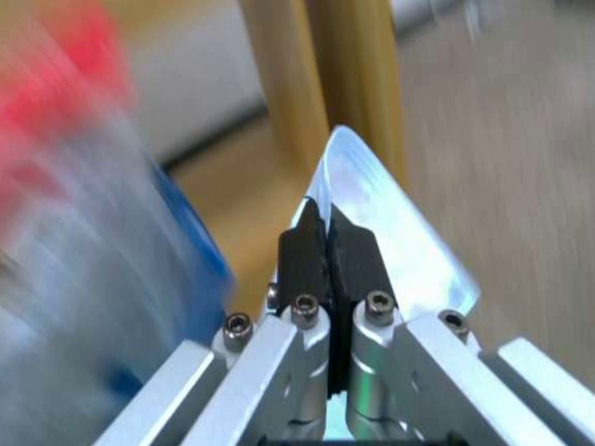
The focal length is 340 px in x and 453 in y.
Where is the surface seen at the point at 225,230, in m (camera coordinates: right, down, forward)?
(-0.145, 0.011, 0.676)

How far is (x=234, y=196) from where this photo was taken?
73.8cm

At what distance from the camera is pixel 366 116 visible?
55.0cm

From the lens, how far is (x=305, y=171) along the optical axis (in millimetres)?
692

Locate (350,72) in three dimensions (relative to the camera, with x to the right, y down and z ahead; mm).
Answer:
(85, -182, 540)

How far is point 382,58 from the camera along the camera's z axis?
0.47 metres

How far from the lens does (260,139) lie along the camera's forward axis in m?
0.88

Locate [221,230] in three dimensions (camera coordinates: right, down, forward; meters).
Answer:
(-0.156, 0.011, 0.687)

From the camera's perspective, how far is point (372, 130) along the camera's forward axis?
0.55 meters

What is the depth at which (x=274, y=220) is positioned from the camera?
65.2 centimetres

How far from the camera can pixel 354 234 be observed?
0.407ft

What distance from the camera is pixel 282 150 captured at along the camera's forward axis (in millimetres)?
798
